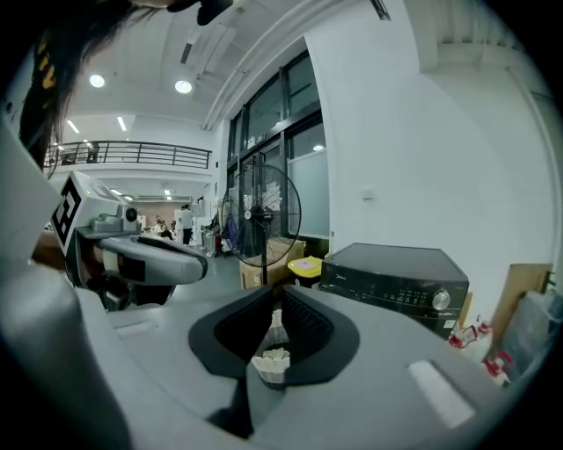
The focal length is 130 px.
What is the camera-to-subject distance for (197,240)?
4.38m

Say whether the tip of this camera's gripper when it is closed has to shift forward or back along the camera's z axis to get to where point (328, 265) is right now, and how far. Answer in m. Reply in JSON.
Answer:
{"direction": "forward", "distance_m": 0.446}

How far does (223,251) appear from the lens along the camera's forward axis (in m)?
3.22

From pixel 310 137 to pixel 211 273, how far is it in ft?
9.38

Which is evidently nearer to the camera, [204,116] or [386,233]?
[386,233]

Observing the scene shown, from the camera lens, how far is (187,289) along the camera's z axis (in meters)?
1.59

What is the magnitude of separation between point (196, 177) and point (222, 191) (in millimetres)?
1296

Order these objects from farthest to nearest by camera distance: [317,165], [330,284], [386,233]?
[317,165] → [386,233] → [330,284]

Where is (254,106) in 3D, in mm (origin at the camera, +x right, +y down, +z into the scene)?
(-691, -3199, 2973)

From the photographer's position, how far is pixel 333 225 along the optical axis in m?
1.26

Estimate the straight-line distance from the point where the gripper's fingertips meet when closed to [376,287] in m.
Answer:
0.48

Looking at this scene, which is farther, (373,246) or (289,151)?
(289,151)

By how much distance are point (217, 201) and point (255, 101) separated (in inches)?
122.22

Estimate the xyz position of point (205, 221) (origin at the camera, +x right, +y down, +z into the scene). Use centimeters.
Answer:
(-245.2, -3.6, 407.2)

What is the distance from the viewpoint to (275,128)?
2.14 meters

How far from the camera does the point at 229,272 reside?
2.25m

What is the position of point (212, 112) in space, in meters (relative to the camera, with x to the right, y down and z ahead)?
(-2.258, -3.709, 3.433)

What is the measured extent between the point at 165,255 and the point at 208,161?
213.70 inches

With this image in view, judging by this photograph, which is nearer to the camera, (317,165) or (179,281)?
(179,281)

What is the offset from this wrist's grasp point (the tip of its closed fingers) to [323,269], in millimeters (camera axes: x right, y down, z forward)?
(207, 164, 469)

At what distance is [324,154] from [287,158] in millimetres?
696

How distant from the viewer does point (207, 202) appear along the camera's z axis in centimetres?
439.2

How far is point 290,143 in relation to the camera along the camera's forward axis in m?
2.13

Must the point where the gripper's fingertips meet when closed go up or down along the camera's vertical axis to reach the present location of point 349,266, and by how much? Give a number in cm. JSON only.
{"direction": "down", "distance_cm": 12.5}

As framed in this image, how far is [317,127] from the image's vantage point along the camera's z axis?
5.690 feet

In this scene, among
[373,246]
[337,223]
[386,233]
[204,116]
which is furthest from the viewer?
[204,116]

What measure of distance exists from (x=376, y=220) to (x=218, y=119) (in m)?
5.50
